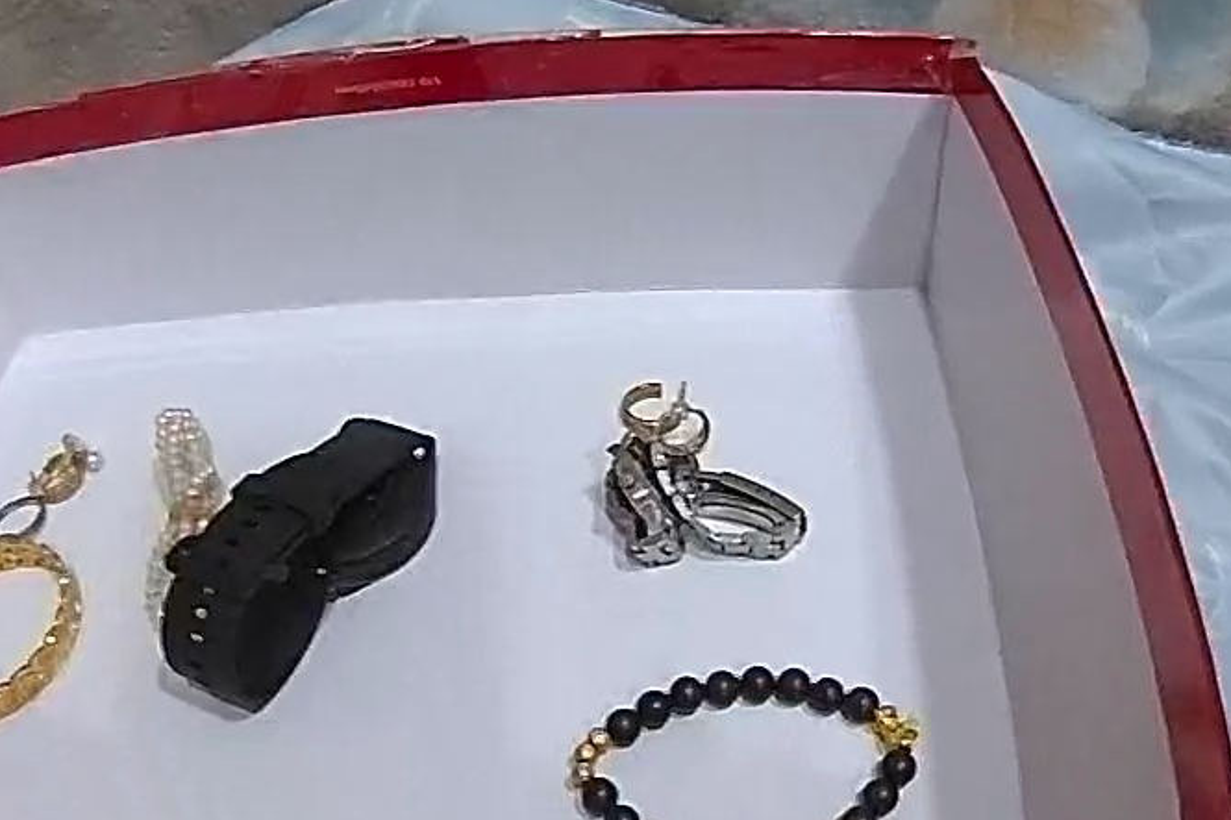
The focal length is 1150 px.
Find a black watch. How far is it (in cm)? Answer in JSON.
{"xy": [304, 585], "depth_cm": 26.6}
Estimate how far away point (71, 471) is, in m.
0.317
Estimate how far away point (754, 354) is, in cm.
33.5
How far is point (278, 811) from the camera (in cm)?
24.8
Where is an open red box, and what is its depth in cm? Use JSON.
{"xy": [1165, 539], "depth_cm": 17.3}
